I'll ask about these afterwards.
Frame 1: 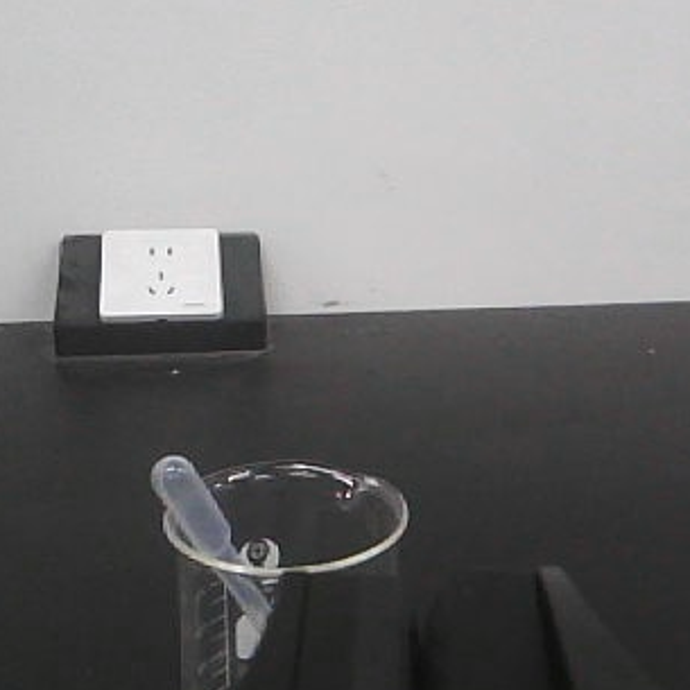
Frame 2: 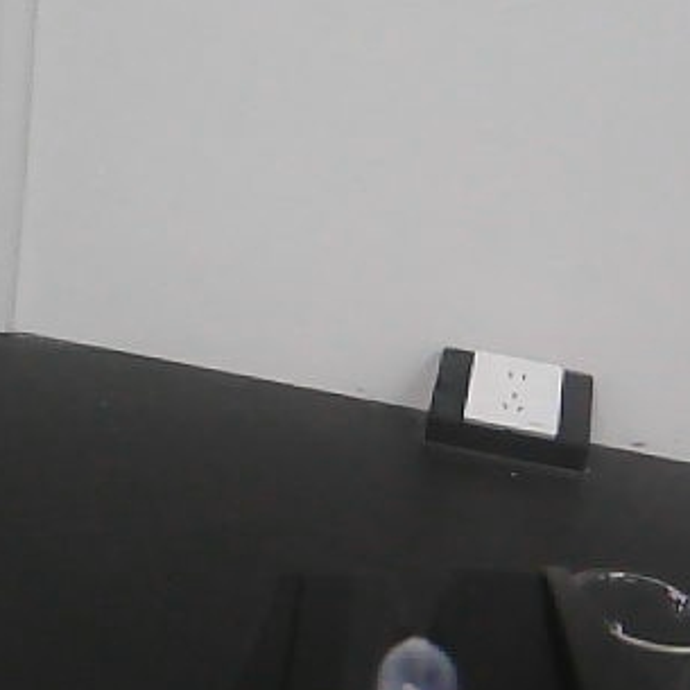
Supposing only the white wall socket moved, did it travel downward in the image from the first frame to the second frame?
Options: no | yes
yes
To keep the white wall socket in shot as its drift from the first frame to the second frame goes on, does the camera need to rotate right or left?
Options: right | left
right
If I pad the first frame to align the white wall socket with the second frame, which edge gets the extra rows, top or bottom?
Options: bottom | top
top
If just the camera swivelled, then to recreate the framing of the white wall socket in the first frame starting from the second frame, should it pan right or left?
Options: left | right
right
